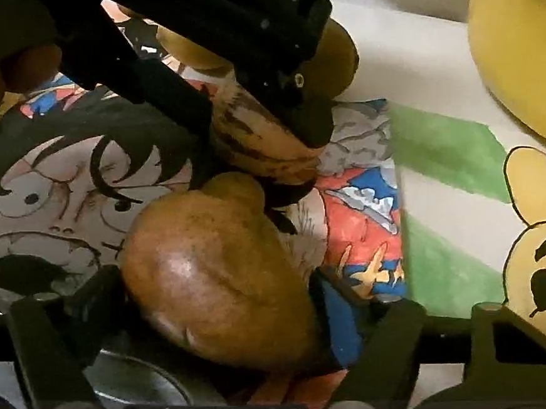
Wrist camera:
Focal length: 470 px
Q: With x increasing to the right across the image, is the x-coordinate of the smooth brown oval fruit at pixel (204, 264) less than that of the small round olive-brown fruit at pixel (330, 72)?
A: yes
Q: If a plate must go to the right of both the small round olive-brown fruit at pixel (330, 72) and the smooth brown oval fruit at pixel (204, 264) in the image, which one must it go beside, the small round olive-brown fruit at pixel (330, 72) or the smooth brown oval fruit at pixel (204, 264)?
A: the small round olive-brown fruit
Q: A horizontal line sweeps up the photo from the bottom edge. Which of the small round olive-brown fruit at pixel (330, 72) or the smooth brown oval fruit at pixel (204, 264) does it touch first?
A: the smooth brown oval fruit
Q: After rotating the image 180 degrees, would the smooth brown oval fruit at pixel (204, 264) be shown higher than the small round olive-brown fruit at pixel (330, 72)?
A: yes
